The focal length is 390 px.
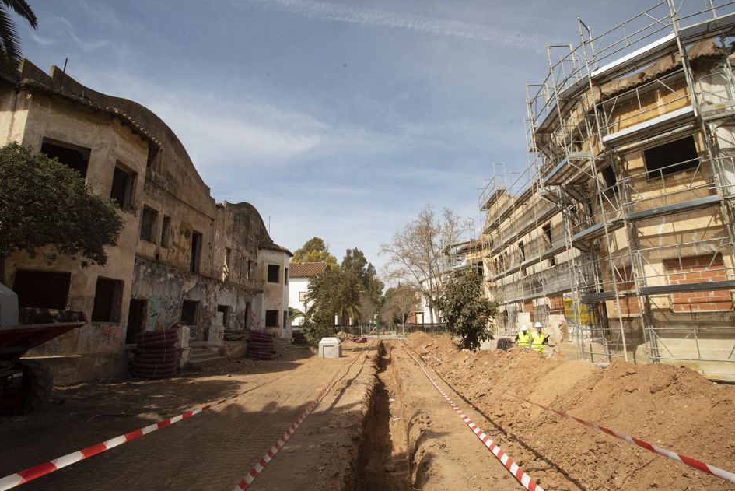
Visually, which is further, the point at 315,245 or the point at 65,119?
the point at 315,245

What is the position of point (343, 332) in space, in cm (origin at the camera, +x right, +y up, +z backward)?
(-245, -886, -3956)

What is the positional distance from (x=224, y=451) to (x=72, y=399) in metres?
5.33

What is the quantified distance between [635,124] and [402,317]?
40.7 m

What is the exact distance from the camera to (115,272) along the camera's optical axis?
38.5ft

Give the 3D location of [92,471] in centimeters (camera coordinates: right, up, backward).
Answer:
(-331, -273, -470)

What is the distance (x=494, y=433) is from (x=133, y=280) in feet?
39.1

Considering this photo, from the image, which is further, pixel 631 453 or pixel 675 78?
pixel 675 78

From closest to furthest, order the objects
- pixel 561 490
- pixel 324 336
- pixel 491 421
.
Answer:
pixel 561 490 < pixel 491 421 < pixel 324 336

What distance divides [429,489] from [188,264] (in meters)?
15.6

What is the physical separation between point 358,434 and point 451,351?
44.8ft

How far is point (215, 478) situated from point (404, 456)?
378cm

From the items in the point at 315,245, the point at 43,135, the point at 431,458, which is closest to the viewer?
the point at 431,458

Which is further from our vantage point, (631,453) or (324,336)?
(324,336)

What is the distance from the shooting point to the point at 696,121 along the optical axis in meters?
11.1

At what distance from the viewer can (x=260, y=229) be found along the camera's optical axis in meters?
28.9

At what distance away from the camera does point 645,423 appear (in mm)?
5750

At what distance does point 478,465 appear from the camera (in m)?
5.37

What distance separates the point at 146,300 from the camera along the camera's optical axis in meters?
13.9

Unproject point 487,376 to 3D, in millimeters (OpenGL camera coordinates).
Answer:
(3506, -3829, -11409)

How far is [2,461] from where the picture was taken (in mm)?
4869

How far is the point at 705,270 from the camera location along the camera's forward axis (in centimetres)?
1091

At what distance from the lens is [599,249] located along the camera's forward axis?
14.4m
